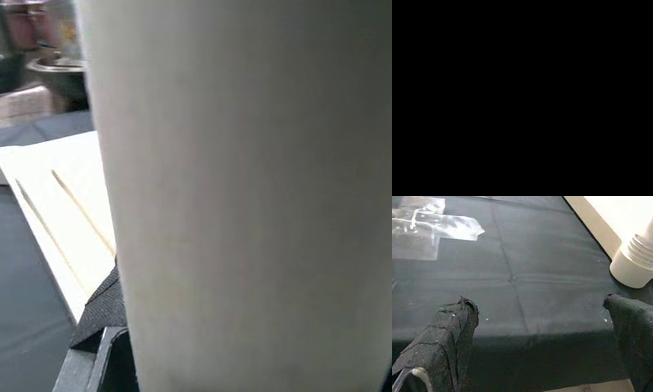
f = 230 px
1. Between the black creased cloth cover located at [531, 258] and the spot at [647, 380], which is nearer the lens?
spot at [647, 380]
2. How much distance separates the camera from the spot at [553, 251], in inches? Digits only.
12.9
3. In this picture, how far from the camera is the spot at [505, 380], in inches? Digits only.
9.4
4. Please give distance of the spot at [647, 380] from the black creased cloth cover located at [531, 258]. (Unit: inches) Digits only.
9.5
